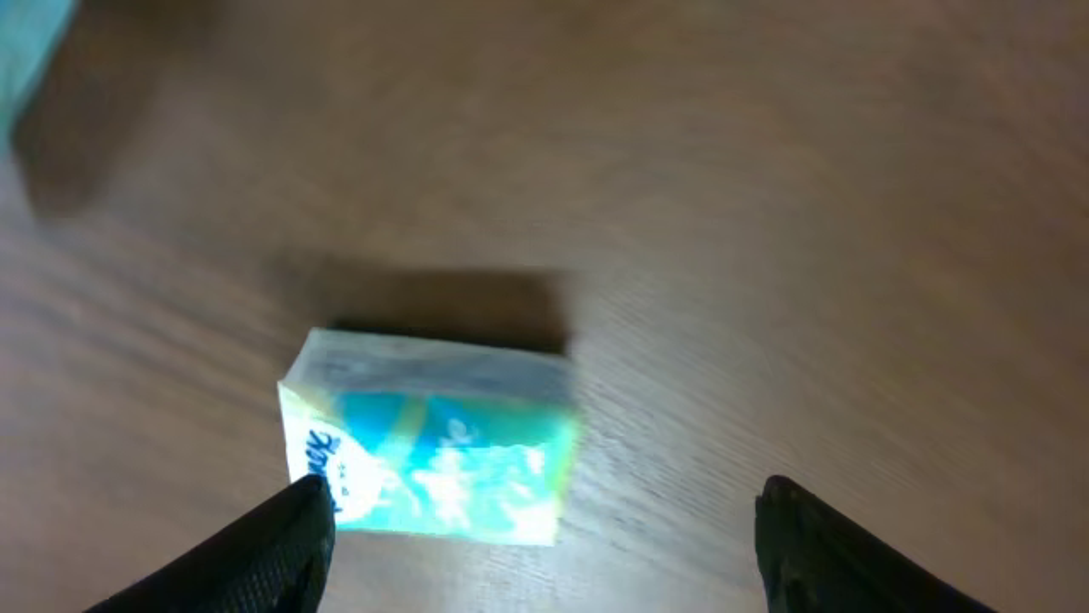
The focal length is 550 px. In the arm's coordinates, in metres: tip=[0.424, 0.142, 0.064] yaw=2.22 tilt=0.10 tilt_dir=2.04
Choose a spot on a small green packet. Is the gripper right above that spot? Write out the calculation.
Small green packet: pixel (433, 438)
Going straight down, the gripper lands at: (517, 324)
Offset right in the image ≈ -0.022 m
Offset up in the image ≈ -0.013 m
Image right, in the arm's axes = (cos(yaw), sin(yaw)) = (cos(2.22), sin(2.22)) = (-0.605, 0.797)
Image up, in the arm's axes = (-sin(yaw), cos(yaw)) = (-0.797, -0.605)
Move = offset right · image right + offset up · image up = -0.022 · (-0.605, 0.797) + (-0.013) · (-0.797, -0.605) = (0.024, -0.010) m
Goal = tip + move = (0.424, 0.142) + (0.024, -0.010) = (0.448, 0.132) m
Length of the move = √(0.024² + (-0.010)²) = 0.026 m
Lined up (within 0.02 m)? 0.026 ≥ 0.02, so no
